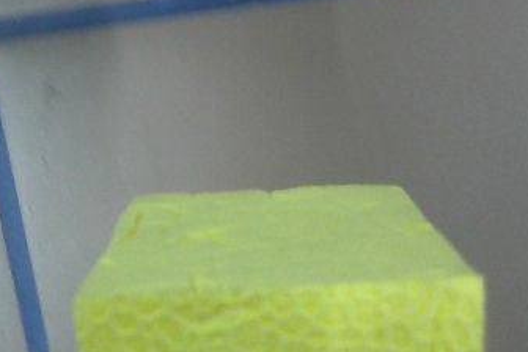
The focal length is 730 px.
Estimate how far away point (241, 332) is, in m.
0.108
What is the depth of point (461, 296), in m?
0.107
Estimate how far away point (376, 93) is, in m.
0.287
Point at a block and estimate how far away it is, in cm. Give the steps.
Pixel: (278, 322)
Edge pixels: (76, 325), (484, 325)
Span in pixels = 484 - 76 = 408 px
True span ~ 6.1 cm
Depth = focal length * true span / span in pixels = 730 * 6.1 / 408 = 10.9 cm
